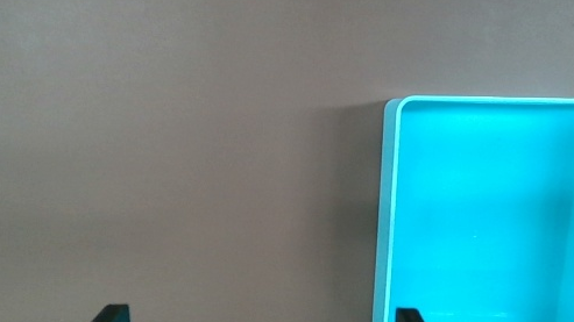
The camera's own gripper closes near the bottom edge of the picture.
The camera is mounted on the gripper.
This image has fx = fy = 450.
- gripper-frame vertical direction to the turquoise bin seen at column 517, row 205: down
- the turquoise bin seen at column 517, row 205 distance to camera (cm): 50.6
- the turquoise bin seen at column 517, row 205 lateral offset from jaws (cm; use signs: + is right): 26.4
